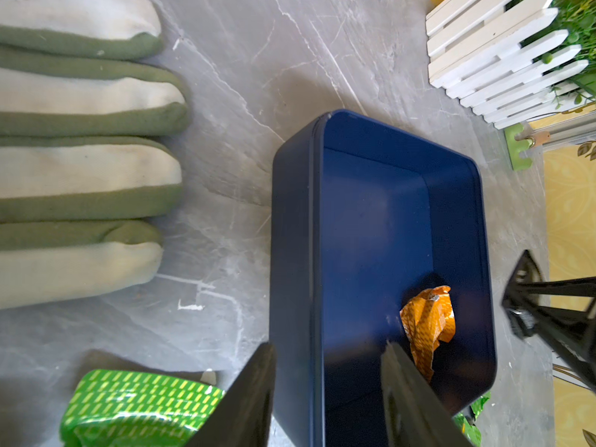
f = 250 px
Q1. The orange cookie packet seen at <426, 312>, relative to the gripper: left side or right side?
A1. right

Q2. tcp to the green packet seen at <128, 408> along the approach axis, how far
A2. ~0.006 m

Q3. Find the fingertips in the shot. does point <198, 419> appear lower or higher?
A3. lower

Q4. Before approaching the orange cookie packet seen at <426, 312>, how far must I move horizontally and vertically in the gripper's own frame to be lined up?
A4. 0.091 m right; 0.086 m down

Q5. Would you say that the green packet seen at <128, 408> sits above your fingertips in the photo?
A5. no

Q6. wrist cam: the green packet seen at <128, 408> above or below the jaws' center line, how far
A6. 0.043 m down

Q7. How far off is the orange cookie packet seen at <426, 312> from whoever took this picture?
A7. ~0.224 m

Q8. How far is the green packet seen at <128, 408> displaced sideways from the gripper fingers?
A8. 0.094 m left

